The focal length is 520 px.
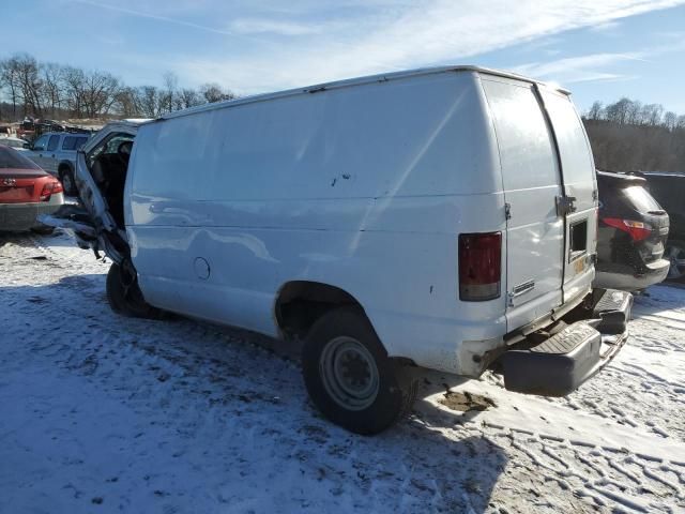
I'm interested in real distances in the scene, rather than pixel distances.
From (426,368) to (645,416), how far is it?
1.85 metres

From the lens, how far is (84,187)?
6559 mm

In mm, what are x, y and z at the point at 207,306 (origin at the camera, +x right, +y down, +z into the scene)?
(-1191, 438, 4562)

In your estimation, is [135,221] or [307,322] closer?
[307,322]

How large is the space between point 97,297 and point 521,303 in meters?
5.64

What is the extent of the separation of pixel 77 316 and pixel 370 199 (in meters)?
4.33

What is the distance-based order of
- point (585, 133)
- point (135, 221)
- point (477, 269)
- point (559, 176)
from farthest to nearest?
1. point (135, 221)
2. point (585, 133)
3. point (559, 176)
4. point (477, 269)

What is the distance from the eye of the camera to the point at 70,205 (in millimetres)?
7758

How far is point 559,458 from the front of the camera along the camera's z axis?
334cm

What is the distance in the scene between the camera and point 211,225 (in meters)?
4.30

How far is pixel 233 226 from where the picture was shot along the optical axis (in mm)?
4098

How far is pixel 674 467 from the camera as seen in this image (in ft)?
10.8

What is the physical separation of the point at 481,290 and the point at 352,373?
3.88 feet

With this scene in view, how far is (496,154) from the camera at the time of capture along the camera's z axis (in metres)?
2.93

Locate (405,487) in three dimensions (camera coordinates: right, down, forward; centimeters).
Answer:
(36, 133, 299)

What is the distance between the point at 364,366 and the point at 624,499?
1.69 metres

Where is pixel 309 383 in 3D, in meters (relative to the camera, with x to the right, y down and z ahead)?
(-0.24, 0.93, 3.79)

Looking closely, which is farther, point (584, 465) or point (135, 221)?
point (135, 221)

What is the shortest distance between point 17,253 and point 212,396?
725 cm

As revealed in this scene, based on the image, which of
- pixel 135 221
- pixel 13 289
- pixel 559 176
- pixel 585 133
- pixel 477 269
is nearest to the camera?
pixel 477 269

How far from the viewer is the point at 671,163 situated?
5491 centimetres

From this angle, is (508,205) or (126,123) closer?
(508,205)

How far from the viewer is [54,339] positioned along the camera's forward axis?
516 centimetres
